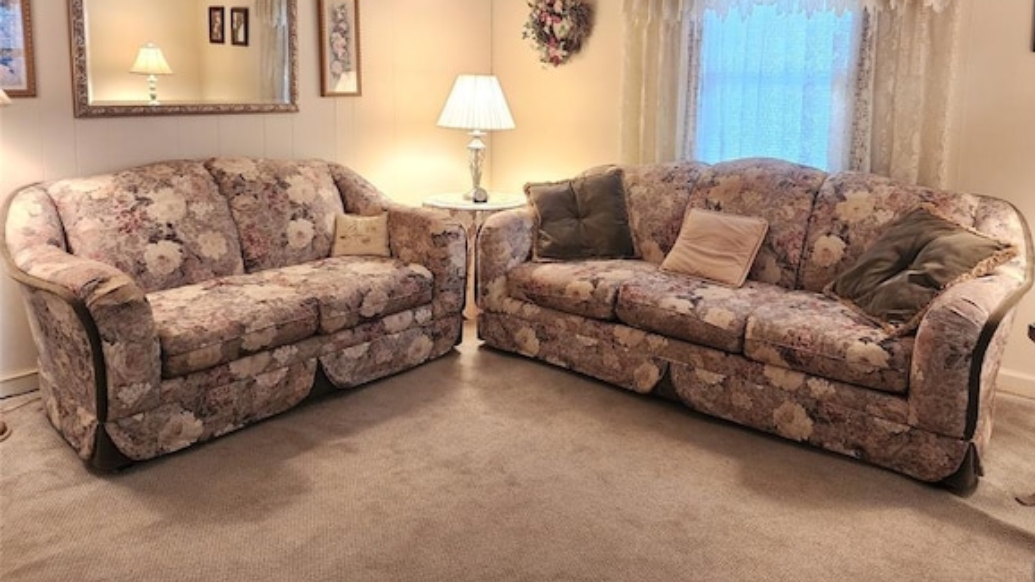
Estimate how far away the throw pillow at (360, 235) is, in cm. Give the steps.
Edges: (333, 236), (389, 236)
Real size ~ 27.7 cm
Size in pixels = 389 - 333 = 56 px
Focal length ~ 770 px
Distance = focal length * real size / size in pixels = 770 * 27.7 / 56 = 380.9 cm
